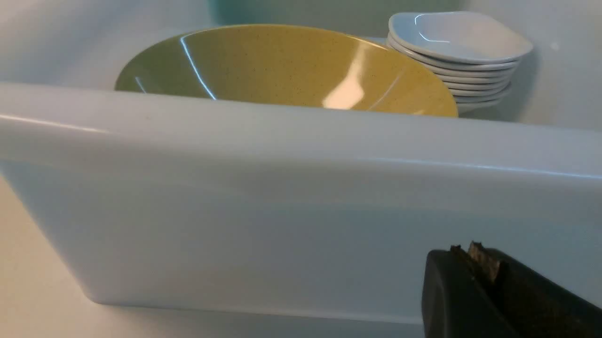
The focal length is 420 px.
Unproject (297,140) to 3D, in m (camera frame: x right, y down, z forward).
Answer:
(-0.002, -0.010, 0.130)

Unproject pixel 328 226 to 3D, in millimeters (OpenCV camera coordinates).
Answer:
(11, 22, 175)

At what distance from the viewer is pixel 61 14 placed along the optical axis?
226 mm

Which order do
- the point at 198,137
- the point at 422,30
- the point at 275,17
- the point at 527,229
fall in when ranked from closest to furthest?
the point at 198,137 → the point at 527,229 → the point at 422,30 → the point at 275,17

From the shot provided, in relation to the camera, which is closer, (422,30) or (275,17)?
(422,30)

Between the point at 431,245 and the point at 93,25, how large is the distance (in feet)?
0.758

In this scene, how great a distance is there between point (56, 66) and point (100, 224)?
0.093 metres

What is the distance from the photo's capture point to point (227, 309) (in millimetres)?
240

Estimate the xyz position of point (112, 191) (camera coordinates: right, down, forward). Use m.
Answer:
(-0.075, 0.007, 0.167)

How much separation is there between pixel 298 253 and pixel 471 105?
27.5 cm

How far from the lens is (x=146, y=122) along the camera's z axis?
0.130m

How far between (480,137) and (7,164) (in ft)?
0.556

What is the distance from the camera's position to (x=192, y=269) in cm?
20.9

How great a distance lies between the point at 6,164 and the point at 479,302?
166 millimetres

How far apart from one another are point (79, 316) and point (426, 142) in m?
0.215

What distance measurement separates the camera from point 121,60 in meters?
0.296

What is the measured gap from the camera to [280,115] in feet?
0.455

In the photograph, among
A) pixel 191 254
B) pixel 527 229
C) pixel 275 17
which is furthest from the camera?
pixel 275 17

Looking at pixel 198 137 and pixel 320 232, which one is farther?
pixel 320 232

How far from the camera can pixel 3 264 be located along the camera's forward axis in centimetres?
26.4

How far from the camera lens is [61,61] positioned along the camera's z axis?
224 millimetres

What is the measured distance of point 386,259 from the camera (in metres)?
0.191

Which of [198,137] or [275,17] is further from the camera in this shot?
[275,17]
